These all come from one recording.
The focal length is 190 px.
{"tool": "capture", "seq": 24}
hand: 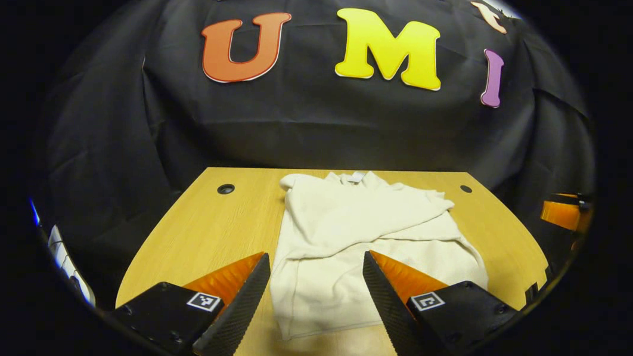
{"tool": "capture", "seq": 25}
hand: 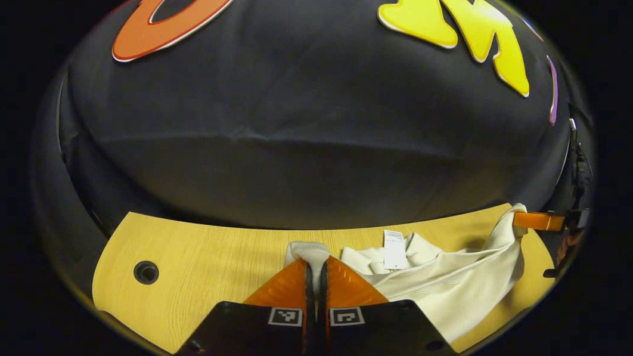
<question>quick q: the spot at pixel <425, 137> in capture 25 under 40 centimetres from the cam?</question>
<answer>Yes.</answer>
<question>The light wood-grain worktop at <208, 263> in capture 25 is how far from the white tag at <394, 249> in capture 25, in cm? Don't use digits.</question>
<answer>Twenty-eight centimetres.</answer>
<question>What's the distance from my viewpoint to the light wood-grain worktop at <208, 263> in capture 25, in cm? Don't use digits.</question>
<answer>Twenty centimetres.</answer>
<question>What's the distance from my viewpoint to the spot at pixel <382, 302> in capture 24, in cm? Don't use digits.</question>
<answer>Nine centimetres.</answer>
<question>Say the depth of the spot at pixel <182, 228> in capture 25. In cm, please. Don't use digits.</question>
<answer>Twenty-five centimetres.</answer>
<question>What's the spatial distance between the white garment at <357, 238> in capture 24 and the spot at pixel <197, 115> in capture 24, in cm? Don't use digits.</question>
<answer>Sixty-five centimetres.</answer>
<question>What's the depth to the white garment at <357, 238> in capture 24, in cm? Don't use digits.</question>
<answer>Thirty-two centimetres.</answer>
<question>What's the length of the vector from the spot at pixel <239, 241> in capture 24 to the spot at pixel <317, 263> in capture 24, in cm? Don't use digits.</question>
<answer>Sixteen centimetres.</answer>
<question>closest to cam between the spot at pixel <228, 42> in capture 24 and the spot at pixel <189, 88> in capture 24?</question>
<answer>The spot at pixel <228, 42> in capture 24.</answer>
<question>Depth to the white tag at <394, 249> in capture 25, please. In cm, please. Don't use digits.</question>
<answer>Twenty-six centimetres.</answer>
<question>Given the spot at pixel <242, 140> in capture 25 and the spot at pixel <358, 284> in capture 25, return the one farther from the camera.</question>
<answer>The spot at pixel <242, 140> in capture 25.</answer>
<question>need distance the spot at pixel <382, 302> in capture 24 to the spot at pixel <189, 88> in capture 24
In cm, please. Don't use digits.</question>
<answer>Seventy-six centimetres.</answer>
